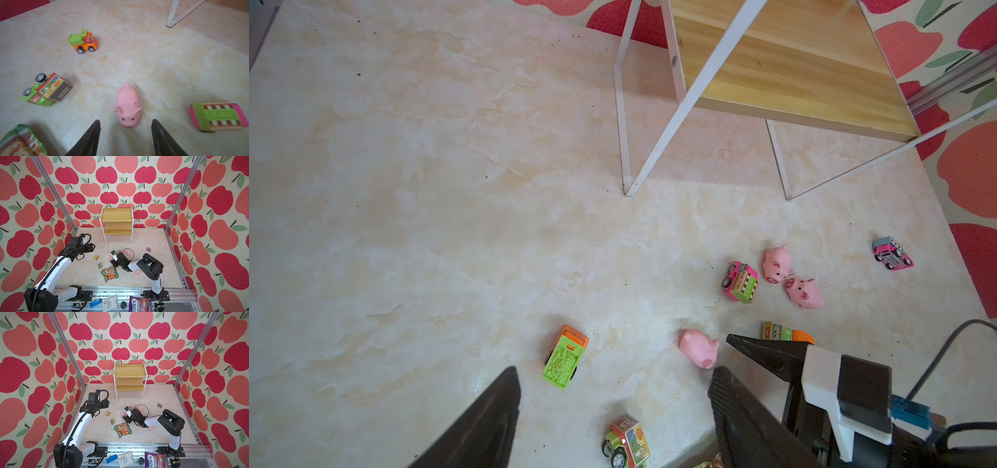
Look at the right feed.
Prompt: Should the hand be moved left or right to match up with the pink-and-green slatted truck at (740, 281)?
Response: right

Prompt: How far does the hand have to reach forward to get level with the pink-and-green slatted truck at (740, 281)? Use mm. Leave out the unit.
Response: 198

